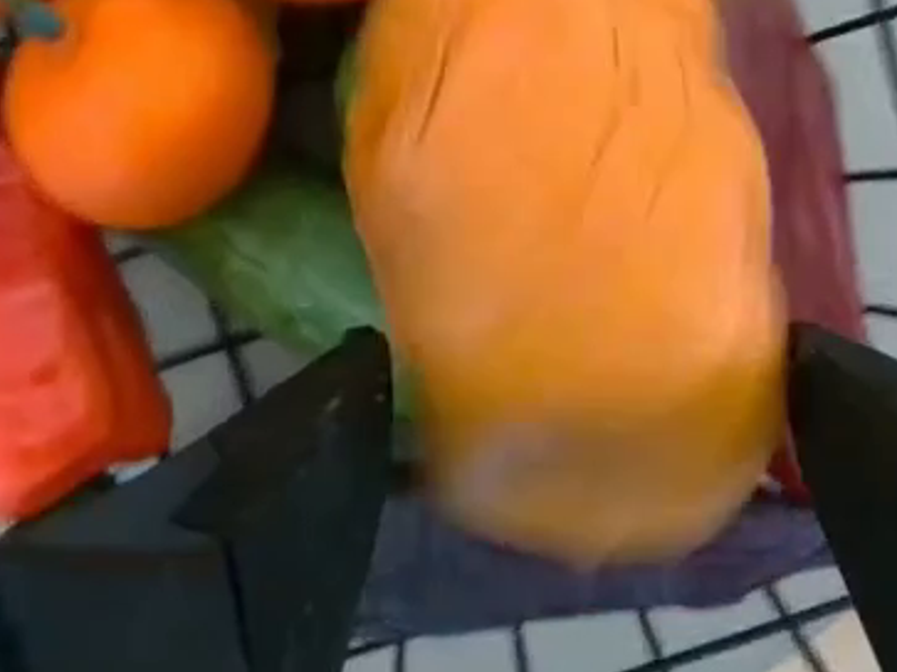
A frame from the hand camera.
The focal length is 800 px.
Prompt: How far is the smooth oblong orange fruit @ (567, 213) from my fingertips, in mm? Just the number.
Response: 25

